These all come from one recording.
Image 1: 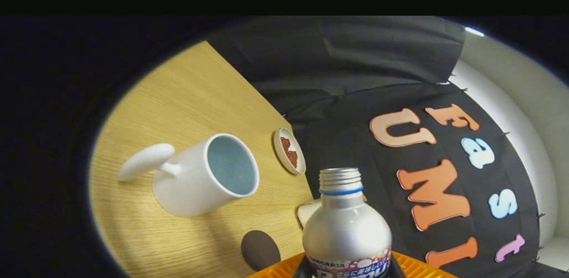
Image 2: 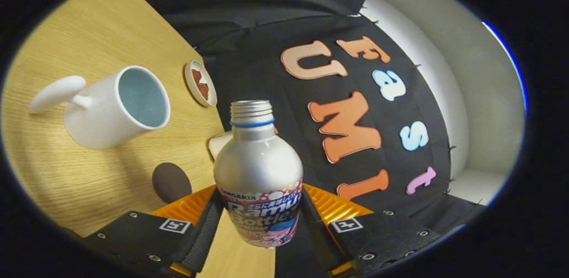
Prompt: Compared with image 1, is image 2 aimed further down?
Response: yes

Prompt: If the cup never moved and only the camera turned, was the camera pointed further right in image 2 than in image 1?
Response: yes

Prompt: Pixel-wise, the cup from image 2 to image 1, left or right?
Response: right

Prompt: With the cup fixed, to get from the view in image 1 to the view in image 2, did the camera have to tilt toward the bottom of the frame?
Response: yes

